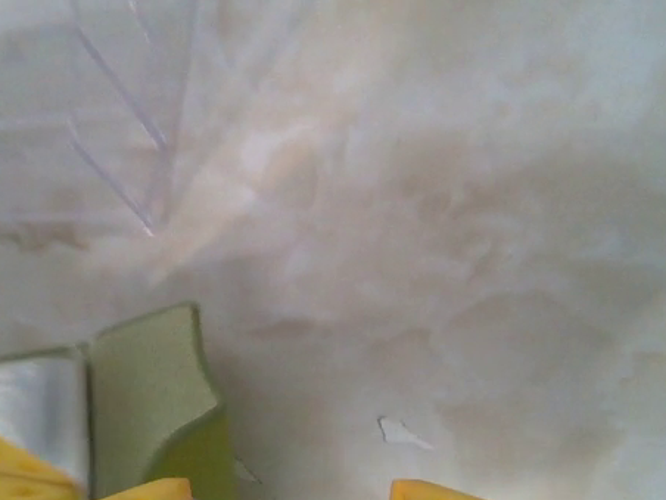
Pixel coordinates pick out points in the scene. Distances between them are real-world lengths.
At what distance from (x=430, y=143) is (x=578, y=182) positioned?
0.043 meters

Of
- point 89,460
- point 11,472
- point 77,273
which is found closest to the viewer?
point 11,472

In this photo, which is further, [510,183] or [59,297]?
[59,297]

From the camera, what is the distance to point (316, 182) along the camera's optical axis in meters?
0.192

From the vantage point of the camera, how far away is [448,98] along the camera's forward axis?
183 millimetres

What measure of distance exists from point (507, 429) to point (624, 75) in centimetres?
10.1

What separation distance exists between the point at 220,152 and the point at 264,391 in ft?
0.281

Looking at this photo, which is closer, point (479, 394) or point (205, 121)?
point (479, 394)

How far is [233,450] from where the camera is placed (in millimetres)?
181

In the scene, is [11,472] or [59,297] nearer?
[11,472]

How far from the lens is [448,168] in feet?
0.583

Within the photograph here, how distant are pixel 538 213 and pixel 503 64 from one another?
4.7cm

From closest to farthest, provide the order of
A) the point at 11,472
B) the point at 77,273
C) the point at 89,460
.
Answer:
the point at 11,472, the point at 89,460, the point at 77,273

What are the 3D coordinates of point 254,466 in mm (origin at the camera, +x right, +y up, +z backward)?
(-25, -68, -178)

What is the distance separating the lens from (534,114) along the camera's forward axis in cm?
17.3

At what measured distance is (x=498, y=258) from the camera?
16.7cm

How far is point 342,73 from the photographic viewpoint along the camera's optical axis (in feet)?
0.646

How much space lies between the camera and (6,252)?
23.4cm

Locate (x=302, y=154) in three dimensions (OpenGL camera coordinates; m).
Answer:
(-0.010, 0.032, -0.196)

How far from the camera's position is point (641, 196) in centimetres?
15.9

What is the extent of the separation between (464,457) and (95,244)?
15.4 centimetres

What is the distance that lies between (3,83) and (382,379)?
21.7 cm

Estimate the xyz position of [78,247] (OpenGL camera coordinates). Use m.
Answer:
(-0.100, 0.001, -0.221)
